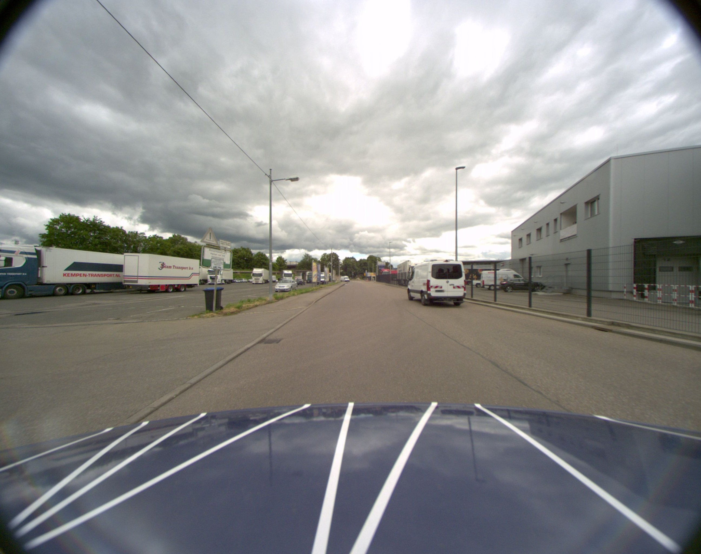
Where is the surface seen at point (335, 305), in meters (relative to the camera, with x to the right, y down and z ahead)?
(-0.98, 1.53, 14.64)

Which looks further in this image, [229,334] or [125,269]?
[125,269]

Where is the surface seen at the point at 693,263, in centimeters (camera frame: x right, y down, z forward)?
(2166, -105, 1560)

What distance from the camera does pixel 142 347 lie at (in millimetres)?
6023

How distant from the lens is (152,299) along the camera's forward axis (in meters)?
20.4

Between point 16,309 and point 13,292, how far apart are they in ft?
21.6

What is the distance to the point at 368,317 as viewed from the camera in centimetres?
1018

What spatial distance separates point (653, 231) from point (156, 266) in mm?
40520

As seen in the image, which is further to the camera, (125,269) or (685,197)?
(125,269)

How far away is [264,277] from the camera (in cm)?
6492

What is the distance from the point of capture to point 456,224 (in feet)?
59.5

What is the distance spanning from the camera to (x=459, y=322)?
862 cm

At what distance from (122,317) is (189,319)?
3.53m

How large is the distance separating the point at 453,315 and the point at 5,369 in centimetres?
1208

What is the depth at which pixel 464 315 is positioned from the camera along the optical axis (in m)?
10.3

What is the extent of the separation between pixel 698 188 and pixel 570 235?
7590 mm

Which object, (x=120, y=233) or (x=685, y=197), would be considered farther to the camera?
(x=120, y=233)

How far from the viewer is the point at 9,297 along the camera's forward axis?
17354 mm

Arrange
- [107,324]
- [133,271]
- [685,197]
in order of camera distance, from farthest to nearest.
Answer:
[133,271], [685,197], [107,324]

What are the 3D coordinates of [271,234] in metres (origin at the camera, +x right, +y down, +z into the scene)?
(-4.92, -2.78, 15.08)

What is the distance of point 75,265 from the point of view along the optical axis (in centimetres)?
2130

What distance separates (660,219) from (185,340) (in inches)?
1045

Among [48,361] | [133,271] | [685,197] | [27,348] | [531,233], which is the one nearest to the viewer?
[48,361]
